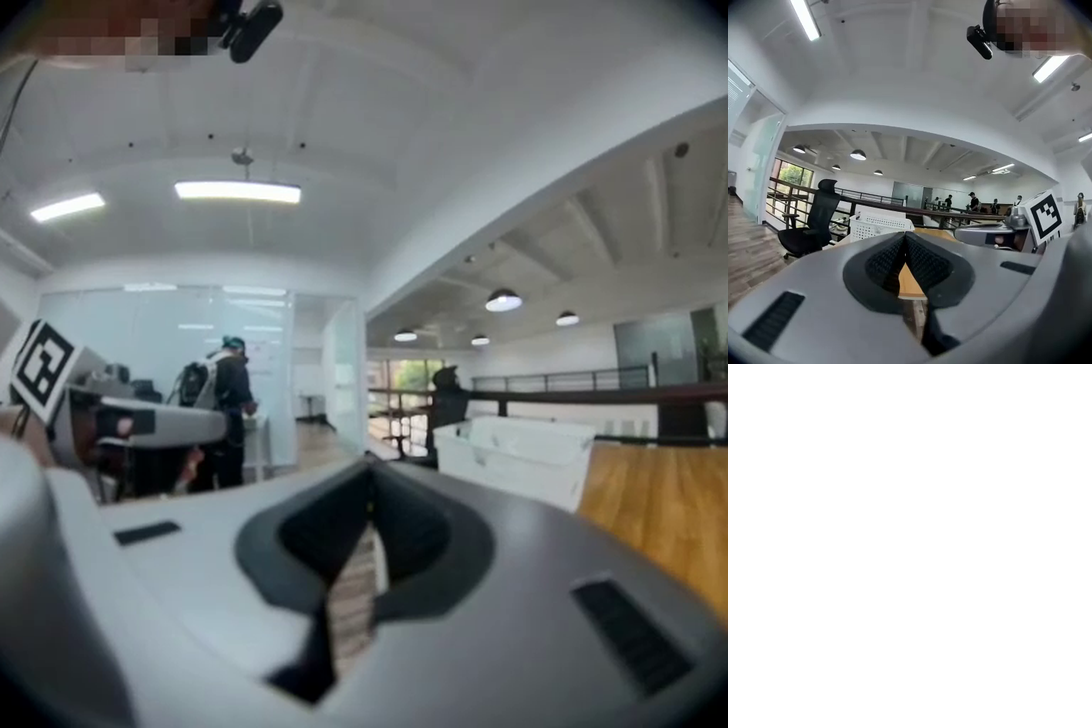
the basket at 879,226 distance from viewpoint = 0.50 m
farther from camera (the point at 822,209 vs the point at 893,107) = the point at 893,107
depth excess of the point at 937,195 over the point at 965,121 = 4.61 m
the point at 879,81 observed depth = 1.69 m
the point at 855,225 vs the point at 918,115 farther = the point at 918,115
the basket at 879,226 to the point at 893,107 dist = 1.86 m
